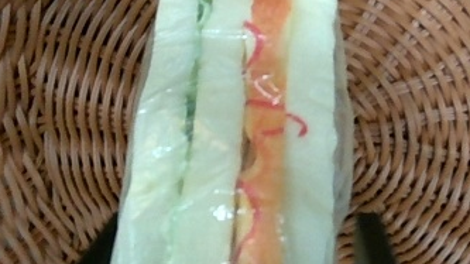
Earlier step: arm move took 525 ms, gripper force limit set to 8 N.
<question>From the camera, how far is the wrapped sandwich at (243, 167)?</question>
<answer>About 0.124 metres from the camera.</answer>
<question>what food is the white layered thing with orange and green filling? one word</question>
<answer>Sandwich</answer>
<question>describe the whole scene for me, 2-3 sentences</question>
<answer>A sandwich in clear plastic wrap lies on a brown woven wicker surface. It shows white bread layers with green filling on the left and orange filling with thin red strips on the right. Dark shapes, probably the gripper's fingers, show at the bottom on both sides.</answer>
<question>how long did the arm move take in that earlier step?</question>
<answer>The arm move took 525 ms.</answer>
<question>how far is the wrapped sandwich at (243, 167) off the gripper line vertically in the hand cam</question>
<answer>That's 0.034 metres up, gripper frame.</answer>
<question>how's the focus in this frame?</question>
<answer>Soft, slightly blurry</answer>
